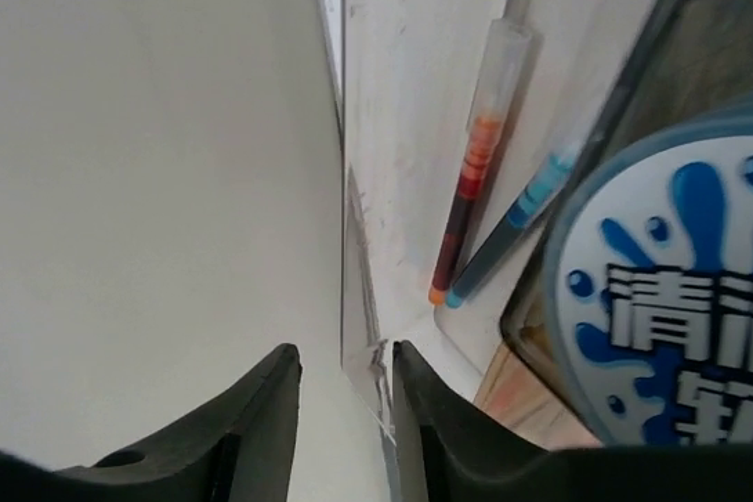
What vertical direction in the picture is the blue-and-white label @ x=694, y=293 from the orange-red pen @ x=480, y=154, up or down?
Down
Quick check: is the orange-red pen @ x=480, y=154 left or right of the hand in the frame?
Right
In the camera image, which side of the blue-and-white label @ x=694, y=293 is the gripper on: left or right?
Left
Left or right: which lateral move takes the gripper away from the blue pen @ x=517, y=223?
Left
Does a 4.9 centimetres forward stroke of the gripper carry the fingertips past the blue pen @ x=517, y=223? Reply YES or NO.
NO
